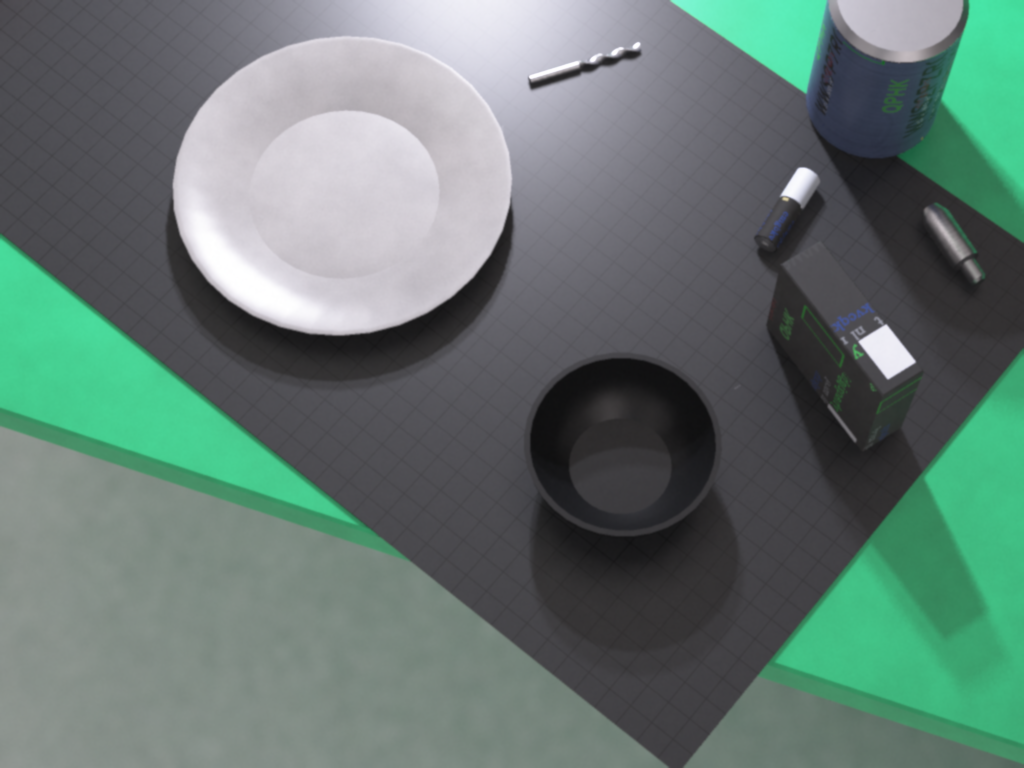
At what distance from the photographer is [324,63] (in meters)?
1.27

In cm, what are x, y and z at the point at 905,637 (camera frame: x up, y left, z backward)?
(-13.0, -20.2, -114.7)

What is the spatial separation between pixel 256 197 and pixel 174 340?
9.5 cm

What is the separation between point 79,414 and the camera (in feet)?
3.94

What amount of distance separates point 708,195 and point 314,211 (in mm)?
220

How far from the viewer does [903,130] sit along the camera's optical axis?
1.23 metres

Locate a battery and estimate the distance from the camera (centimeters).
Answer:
[787,209], 122.8 centimeters

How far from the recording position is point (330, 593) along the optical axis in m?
2.05

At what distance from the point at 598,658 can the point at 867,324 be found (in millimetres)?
218

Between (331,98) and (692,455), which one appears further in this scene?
(331,98)

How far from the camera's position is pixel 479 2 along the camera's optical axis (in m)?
1.30

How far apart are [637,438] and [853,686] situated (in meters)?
0.17

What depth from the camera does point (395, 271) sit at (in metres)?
1.22

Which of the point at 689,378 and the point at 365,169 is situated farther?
the point at 365,169

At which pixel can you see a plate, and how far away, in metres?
(342, 185), 1.247 metres

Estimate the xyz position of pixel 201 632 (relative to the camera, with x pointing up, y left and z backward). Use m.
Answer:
(-0.227, 0.283, -2.038)

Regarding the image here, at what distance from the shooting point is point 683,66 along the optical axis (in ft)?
4.20

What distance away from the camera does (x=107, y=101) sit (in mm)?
1274
